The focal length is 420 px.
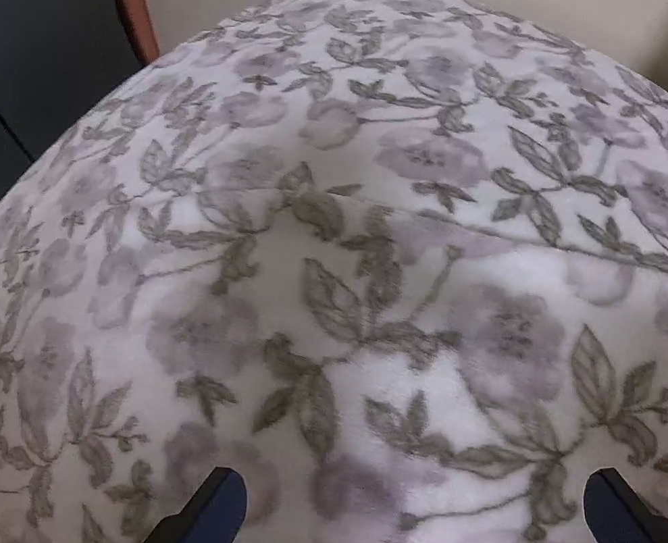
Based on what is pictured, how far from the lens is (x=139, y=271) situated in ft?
0.84

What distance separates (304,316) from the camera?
0.719ft

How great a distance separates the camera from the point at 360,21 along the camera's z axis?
40.0 centimetres

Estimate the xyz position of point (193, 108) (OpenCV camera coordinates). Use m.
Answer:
(-0.132, -0.152, 0.345)

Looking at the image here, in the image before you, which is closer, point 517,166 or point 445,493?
point 445,493

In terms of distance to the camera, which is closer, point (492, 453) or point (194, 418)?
point (492, 453)

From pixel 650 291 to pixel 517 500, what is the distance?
5.69 inches

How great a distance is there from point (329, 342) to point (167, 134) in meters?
0.25

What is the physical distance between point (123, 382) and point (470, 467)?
197 mm

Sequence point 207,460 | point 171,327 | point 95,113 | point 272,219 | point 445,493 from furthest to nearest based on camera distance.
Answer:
point 95,113
point 272,219
point 171,327
point 207,460
point 445,493

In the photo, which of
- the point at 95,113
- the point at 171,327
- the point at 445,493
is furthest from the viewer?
the point at 95,113

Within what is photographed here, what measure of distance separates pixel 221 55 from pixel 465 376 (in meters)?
0.40

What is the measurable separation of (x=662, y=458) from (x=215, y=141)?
368 millimetres

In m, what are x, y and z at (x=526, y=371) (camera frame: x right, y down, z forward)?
(0.096, 0.048, 0.186)

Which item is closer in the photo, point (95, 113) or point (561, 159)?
point (561, 159)

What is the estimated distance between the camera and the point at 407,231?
226mm

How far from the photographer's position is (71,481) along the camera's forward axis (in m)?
0.19

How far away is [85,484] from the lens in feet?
0.62

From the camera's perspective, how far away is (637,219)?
0.23 metres

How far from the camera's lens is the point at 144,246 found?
0.27 meters

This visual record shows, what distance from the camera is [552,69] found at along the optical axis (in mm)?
326

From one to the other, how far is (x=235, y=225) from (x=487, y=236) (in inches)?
5.93

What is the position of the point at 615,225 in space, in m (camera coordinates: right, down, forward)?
(0.180, -0.039, 0.226)
